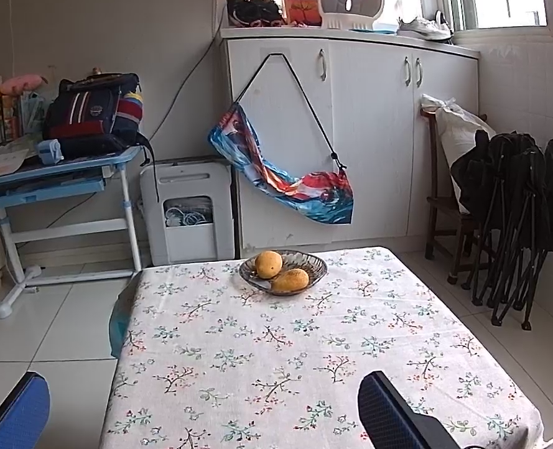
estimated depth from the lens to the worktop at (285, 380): 434 mm.
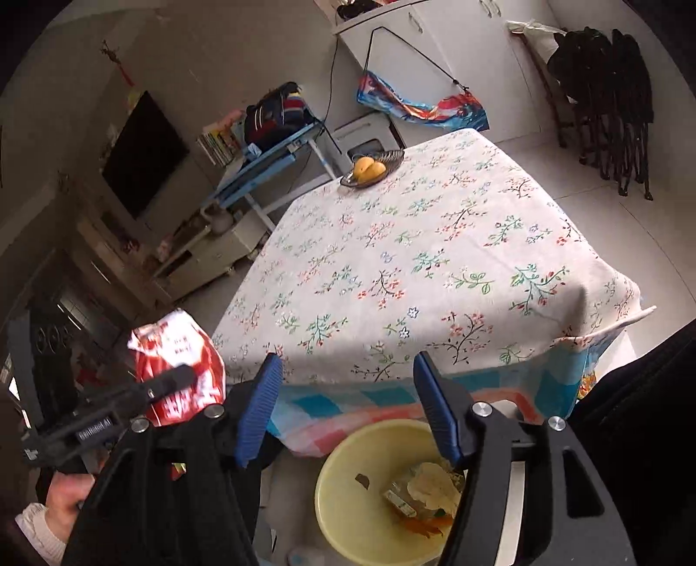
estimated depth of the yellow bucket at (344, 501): 325 mm.
